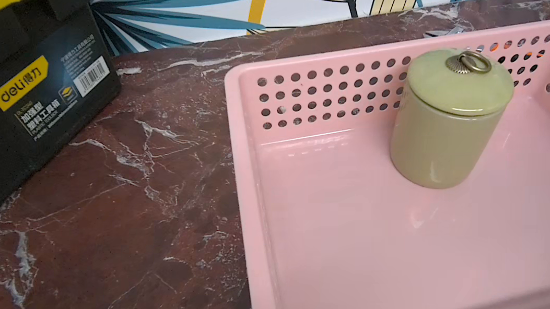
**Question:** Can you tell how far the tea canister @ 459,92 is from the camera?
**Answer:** about 255mm

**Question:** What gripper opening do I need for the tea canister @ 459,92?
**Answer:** about 74mm

